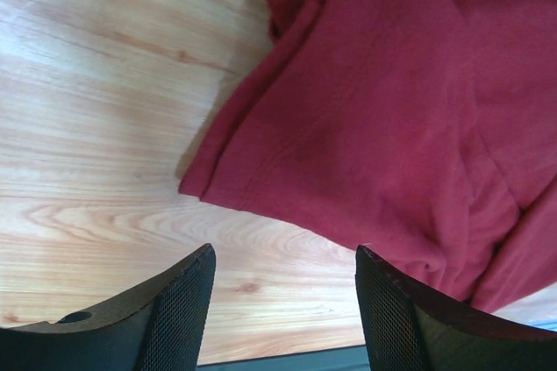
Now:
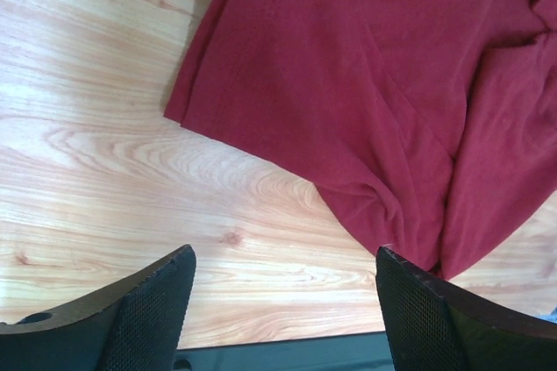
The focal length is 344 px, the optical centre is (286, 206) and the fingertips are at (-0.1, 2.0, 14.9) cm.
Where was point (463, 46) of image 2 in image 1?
out of view
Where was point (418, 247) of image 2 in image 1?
[451, 287]
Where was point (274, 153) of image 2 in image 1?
[312, 222]
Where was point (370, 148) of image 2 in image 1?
[430, 215]
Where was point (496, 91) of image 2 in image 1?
out of view
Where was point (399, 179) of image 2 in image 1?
[453, 240]
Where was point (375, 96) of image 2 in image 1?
[455, 165]
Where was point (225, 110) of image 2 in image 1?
[259, 185]
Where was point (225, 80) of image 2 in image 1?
[264, 155]
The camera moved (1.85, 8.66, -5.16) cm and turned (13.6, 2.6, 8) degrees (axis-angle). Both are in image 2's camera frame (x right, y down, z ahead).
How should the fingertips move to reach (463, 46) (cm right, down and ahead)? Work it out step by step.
In image 1: out of view, so can't triangulate
Estimated depth ~ 25.7 cm
Right of the camera ~ 13.4 cm
Down from the camera ~ -12.2 cm
Offset = (right, down, depth) - fingertips = (13.4, -12.2, 25.7) - (-0.1, 2.0, 14.9) = (13.5, -14.2, 10.8) cm
Between the fingers? no
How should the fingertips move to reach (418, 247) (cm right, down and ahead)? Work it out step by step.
In image 1: (451, 287)
Lens distortion: small
With the camera's turn undone = (451, 287) rotated by (-13.6, -2.6, -8) degrees = (461, 352)
Parallax in y = 352 - 247 = 105 px
Pixels from centre = 352 - 206 = 146 px
Depth = (focal length * move down - pixels from centre * move ahead) / parallax = (344 * 8.66 - 146 * (-5.16)) / 105 = (2979.04 - (-753.36)) / 105 = 3732.4 / 105 = 35.5 cm
Right of the camera ~ 13.8 cm
Down from the camera ~ 4.3 cm
Offset = (right, down, depth) - fingertips = (13.8, 4.3, 35.5) - (-0.1, 2.0, 14.9) = (13.9, 2.3, 20.6) cm
Between the fingers? no
